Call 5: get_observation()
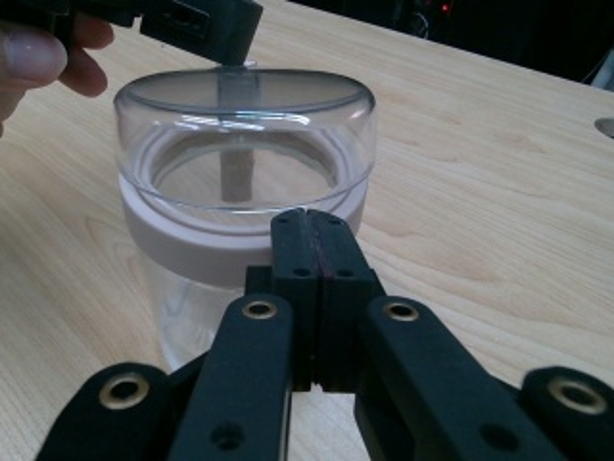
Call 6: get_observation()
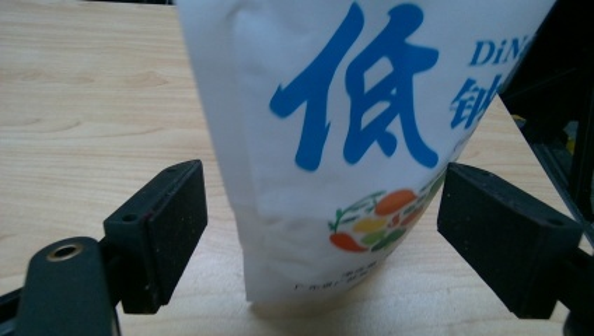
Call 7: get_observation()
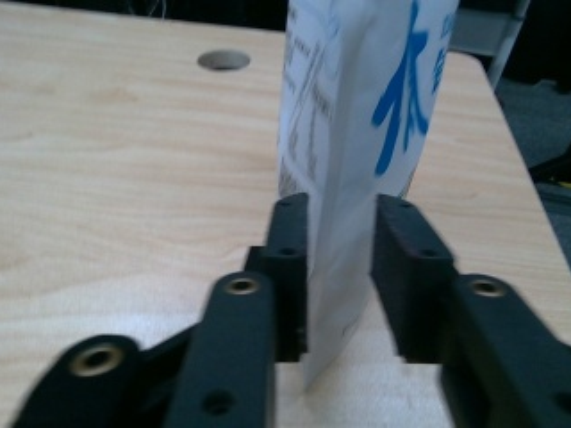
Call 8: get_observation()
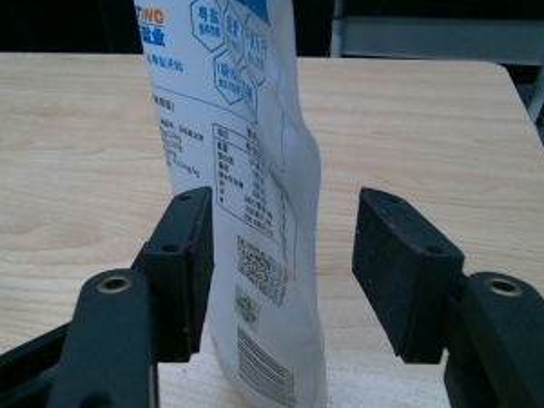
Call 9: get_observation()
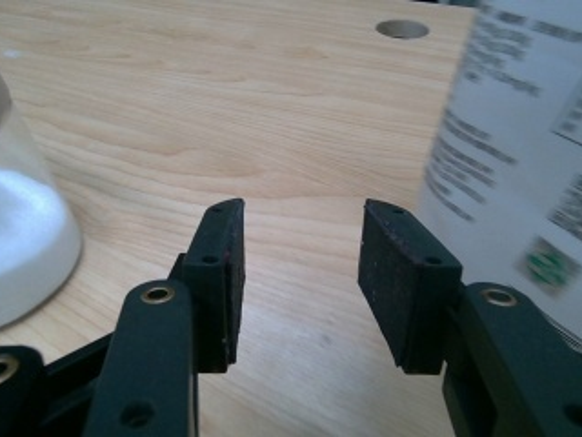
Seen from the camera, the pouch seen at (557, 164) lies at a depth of 4.0 inches.
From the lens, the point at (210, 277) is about 2.8 inches away.
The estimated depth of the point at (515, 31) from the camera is 3.9 inches.
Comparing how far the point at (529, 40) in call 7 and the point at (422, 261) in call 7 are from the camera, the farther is the point at (529, 40) in call 7.
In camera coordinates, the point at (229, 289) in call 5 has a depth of 4.0 inches.
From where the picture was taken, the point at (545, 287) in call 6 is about 2.6 inches away.
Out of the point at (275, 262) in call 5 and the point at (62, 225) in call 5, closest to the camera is the point at (275, 262) in call 5.
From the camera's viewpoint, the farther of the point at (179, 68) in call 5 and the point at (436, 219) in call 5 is the point at (179, 68) in call 5.
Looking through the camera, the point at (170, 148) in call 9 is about 9.7 inches away.
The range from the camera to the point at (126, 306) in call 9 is 2.6 inches.
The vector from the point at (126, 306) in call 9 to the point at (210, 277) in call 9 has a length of 0.6 inches.
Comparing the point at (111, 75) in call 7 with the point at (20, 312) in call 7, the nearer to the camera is the point at (20, 312) in call 7.
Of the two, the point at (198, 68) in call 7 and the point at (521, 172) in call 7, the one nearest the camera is the point at (521, 172) in call 7.
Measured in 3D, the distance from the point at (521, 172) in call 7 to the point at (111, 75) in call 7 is 13.2 inches.
